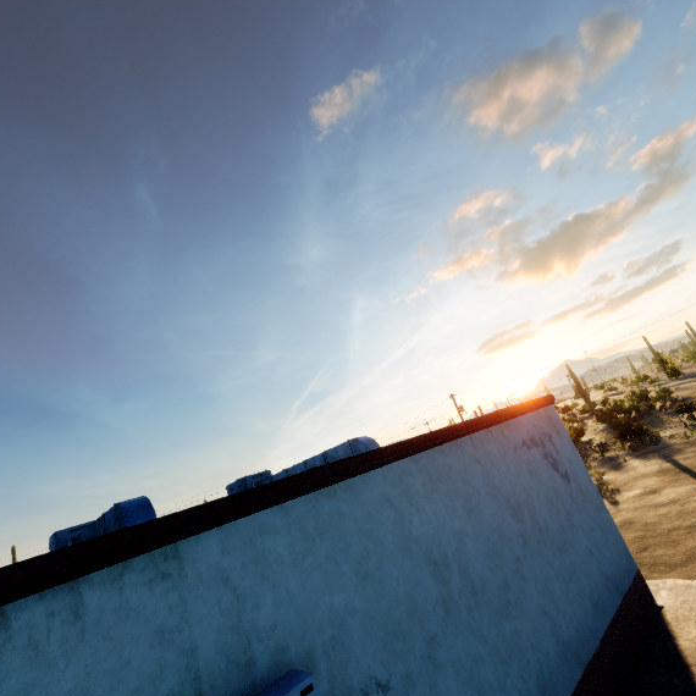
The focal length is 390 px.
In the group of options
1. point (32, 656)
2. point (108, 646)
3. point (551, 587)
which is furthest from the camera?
point (551, 587)

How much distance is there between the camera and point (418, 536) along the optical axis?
18.5 feet

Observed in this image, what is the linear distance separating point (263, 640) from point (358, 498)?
1.92 m

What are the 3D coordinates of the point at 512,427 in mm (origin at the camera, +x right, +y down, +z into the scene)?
(3558, 1785, 8607)

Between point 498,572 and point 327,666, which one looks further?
point 498,572

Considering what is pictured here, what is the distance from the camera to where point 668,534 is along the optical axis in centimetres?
1257

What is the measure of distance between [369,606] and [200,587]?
6.81 feet

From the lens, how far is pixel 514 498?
7.49 metres

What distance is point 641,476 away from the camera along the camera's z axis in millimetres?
20303

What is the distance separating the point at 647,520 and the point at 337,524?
48.5ft

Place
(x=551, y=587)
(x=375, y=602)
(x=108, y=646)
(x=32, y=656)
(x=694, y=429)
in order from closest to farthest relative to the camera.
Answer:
(x=32, y=656) → (x=108, y=646) → (x=375, y=602) → (x=551, y=587) → (x=694, y=429)

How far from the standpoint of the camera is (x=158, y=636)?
3.36m

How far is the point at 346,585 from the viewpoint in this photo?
15.2ft

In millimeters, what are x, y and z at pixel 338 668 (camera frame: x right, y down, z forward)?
(-102, 3397, 4168)

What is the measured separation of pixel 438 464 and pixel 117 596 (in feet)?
15.7

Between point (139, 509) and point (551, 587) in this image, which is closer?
point (139, 509)

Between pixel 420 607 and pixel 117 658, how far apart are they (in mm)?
3530

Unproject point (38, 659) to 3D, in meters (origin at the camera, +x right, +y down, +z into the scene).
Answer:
(-2.29, 2.32, 2.87)

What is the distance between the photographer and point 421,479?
6192 millimetres

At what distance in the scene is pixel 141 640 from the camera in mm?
3279

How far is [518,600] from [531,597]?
40 centimetres

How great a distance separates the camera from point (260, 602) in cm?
398

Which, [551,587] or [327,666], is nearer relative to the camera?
[327,666]
